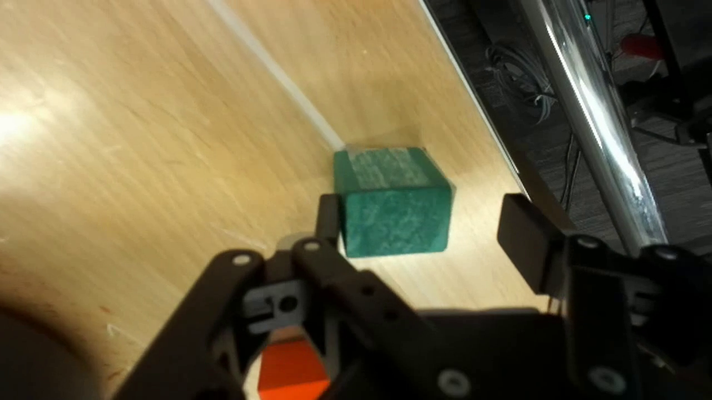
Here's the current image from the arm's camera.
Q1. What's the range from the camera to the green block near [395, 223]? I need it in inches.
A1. I'd say 5.8 in.

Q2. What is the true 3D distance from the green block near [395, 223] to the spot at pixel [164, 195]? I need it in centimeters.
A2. That's roughly 10.0 cm.

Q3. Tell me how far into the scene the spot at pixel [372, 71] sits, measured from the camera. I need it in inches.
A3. 6.2 in.

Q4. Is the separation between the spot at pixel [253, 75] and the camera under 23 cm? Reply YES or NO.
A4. YES

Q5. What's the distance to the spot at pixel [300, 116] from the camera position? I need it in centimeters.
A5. It's 16.4 cm away.

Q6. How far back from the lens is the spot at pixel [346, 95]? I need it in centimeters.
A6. About 16.2 cm from the camera.

